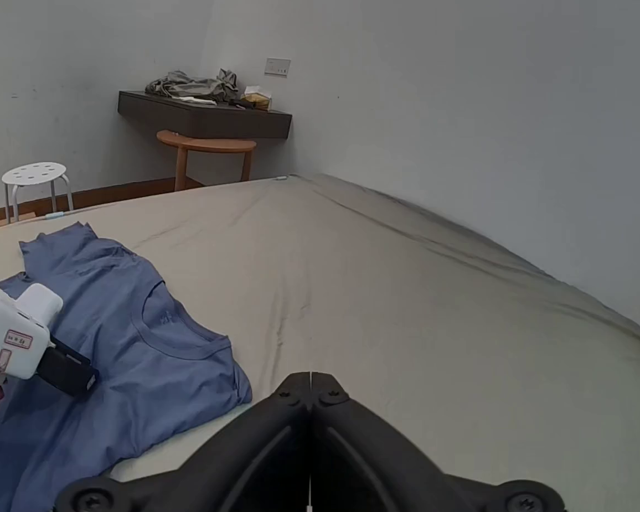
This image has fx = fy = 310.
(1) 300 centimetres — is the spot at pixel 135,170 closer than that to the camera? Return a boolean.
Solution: true
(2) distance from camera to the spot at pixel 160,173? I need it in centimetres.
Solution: 207.9 centimetres
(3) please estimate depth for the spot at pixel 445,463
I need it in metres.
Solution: 0.342 metres
